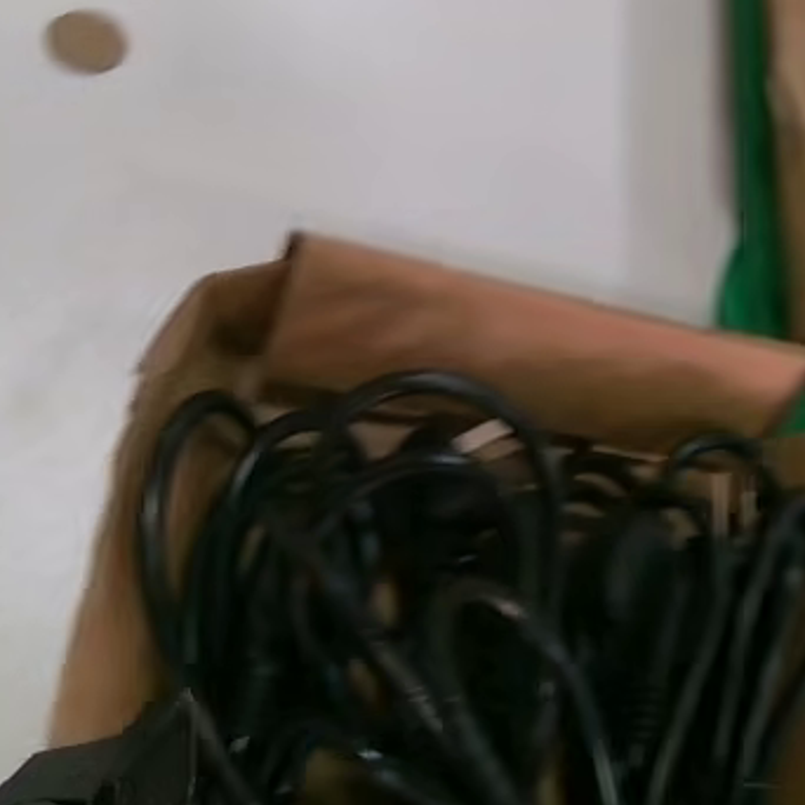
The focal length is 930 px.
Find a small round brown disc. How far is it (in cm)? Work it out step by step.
Position in the image: (85, 43)
Edge pixels: (43, 43), (128, 43)
Size in pixels = 128 − 43 = 85 px
Actual size ≈ 2.8 cm
Distance = focal length × actual size / size in pixels = 930 × 2.8 / 85 = 30.6 cm
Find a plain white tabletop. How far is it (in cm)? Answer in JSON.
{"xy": [158, 114], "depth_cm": 31.8}
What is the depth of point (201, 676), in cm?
23.3
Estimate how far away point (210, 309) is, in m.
0.254
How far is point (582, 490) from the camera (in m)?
0.308
